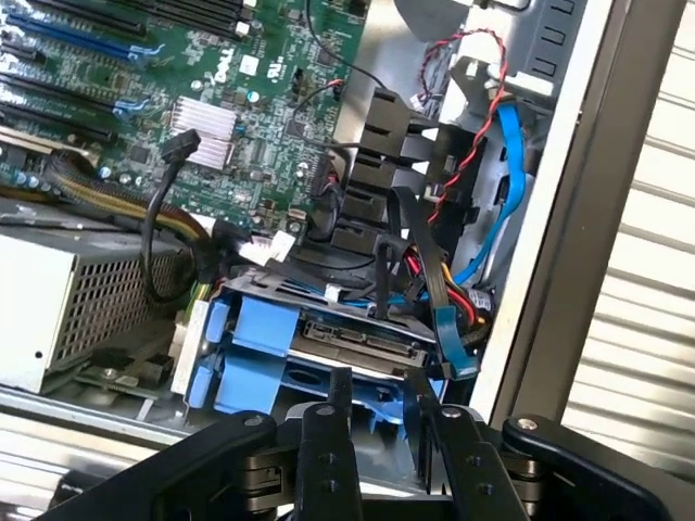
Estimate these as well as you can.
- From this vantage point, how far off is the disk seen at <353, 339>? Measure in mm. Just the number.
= 205
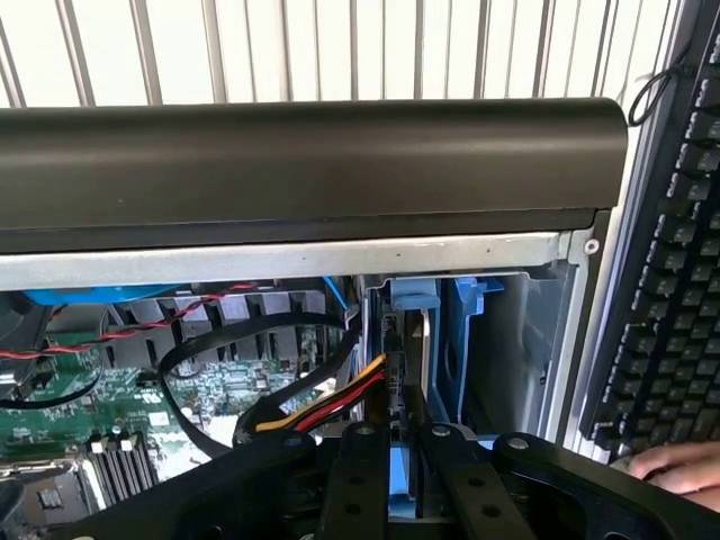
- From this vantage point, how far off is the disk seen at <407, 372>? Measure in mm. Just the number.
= 176
